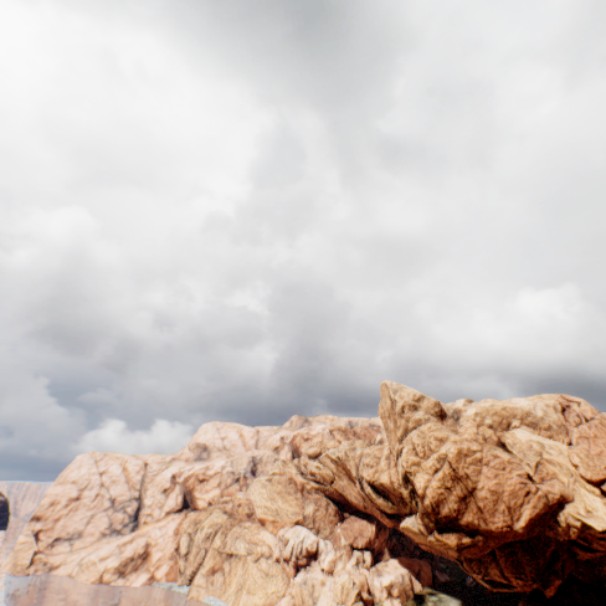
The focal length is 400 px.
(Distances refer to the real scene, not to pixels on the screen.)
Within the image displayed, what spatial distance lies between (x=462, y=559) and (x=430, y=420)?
24.7 metres

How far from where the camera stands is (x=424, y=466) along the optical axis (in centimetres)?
6706

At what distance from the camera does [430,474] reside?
65823 millimetres

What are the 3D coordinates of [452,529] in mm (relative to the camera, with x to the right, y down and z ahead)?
(24052, 35645, 64117)

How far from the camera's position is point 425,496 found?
64.6 meters

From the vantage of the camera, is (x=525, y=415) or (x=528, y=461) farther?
(x=525, y=415)

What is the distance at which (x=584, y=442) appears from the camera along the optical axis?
68.1 metres

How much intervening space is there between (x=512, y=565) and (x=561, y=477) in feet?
53.2

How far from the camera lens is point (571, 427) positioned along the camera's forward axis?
72659mm

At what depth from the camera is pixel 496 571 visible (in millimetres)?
66951

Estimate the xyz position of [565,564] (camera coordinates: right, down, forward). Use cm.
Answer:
(4337, 4274, 6529)

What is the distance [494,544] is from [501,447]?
1473cm

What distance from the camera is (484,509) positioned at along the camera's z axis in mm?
61279

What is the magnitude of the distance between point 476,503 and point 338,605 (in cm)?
3932

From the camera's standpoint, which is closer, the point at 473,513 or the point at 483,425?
the point at 473,513

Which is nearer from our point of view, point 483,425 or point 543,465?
point 543,465

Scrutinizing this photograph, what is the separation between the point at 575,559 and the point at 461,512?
88.6 feet

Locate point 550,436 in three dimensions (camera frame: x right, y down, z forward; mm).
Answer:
(47419, 25439, 73808)

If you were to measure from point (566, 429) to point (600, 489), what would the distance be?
1286 centimetres

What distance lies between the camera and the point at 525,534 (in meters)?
60.4

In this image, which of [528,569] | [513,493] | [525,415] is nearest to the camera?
[513,493]

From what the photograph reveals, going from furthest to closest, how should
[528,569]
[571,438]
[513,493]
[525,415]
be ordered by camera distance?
[525,415] > [571,438] > [528,569] > [513,493]

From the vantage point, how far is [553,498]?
61106mm
